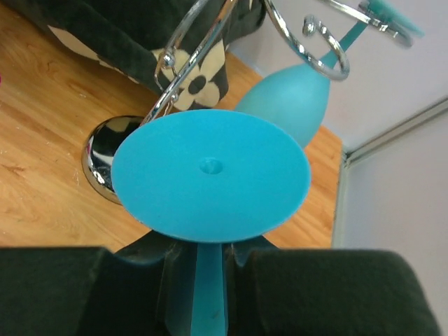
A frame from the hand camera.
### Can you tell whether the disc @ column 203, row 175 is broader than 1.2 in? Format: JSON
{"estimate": true}

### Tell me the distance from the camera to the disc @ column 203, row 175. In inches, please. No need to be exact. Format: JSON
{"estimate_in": 4}

